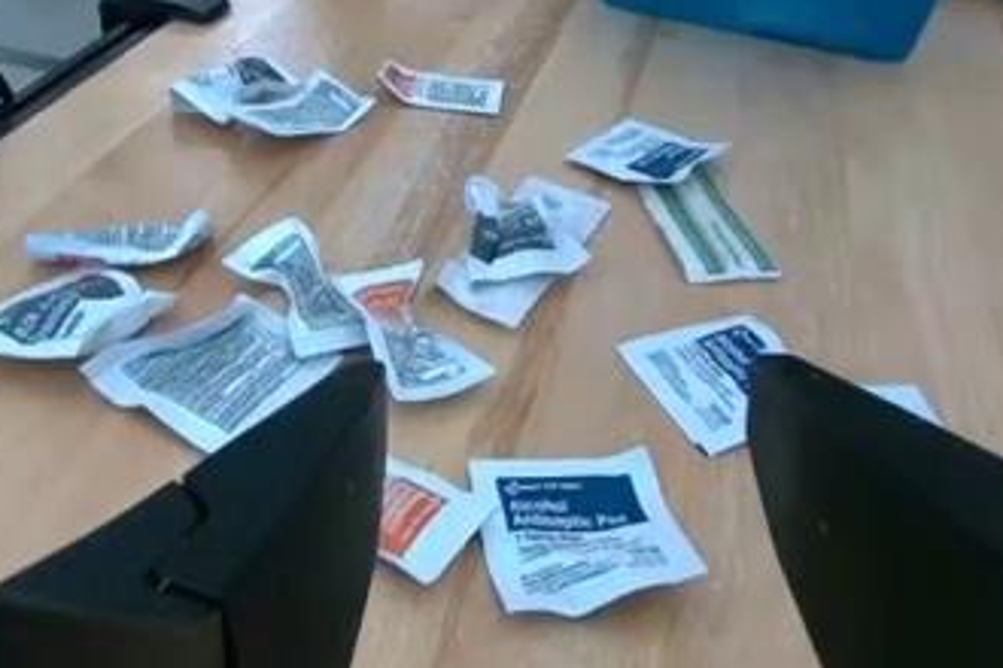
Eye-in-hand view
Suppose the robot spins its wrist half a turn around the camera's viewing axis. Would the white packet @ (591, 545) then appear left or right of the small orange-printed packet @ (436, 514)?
left
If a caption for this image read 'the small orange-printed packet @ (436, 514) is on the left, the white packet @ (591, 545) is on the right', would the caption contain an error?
no
